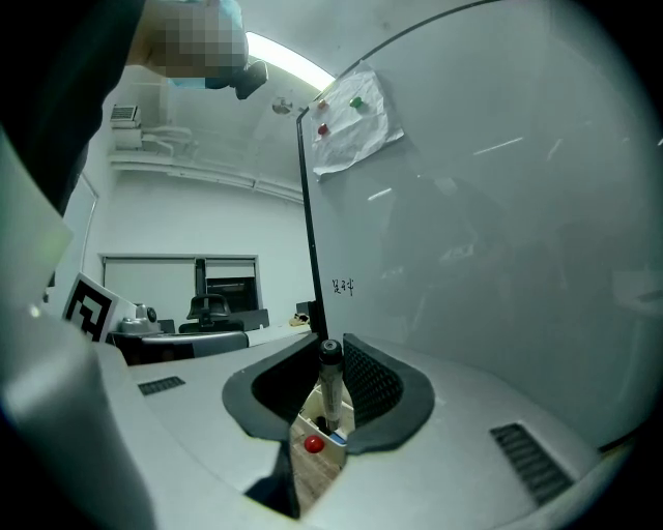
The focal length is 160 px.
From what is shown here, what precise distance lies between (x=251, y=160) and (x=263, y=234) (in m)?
1.288

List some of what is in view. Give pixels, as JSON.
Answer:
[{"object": "marker", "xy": [329, 385]}, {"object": "white pen holder", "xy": [335, 434]}]

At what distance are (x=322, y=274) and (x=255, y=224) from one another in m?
2.254

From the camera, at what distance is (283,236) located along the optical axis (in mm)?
2437

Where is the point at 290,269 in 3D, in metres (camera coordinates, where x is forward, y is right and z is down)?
(2.414, -0.654, 0.119)

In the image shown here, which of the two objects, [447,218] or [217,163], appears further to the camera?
[217,163]

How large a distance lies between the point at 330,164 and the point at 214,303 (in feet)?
4.074

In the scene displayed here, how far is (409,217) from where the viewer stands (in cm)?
19.3

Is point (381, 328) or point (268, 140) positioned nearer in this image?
point (381, 328)

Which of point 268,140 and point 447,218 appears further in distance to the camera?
point 268,140

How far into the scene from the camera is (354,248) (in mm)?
257

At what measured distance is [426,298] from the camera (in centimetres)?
17.9

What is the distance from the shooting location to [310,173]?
0.342 metres

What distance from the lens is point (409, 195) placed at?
19.1 cm

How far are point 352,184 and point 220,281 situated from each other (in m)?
2.229

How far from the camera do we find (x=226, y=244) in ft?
6.139

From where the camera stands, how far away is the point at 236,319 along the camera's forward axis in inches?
41.90

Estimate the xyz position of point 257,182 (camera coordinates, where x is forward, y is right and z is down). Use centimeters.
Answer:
(196.3, -106.2, -113.2)
